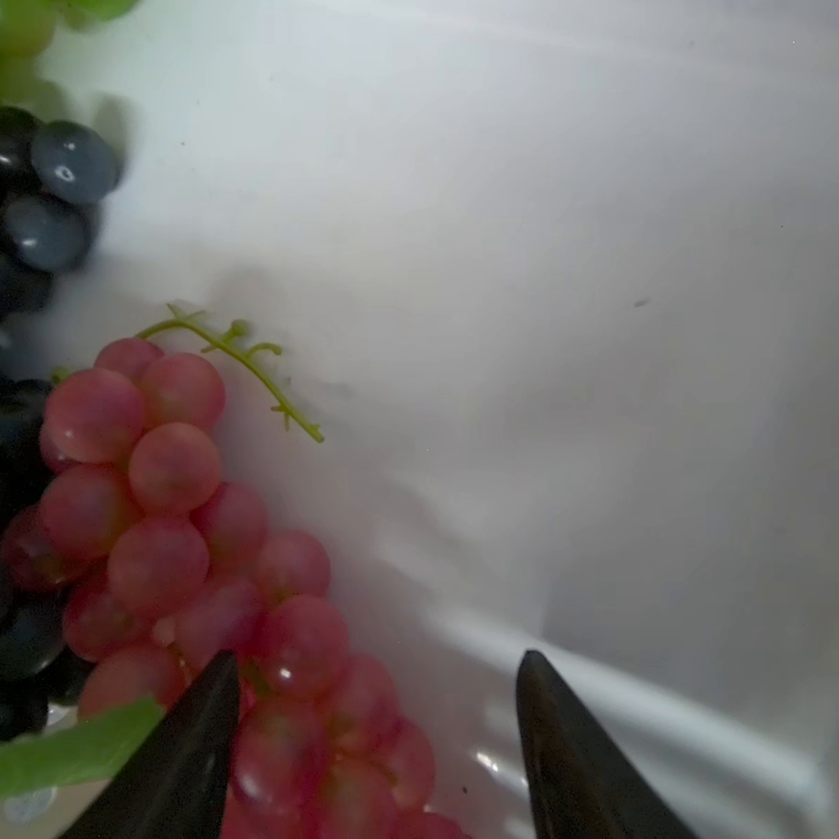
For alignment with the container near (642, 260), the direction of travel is right.
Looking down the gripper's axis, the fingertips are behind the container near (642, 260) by 4 cm.
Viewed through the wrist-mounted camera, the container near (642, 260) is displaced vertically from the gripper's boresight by 7 cm up.
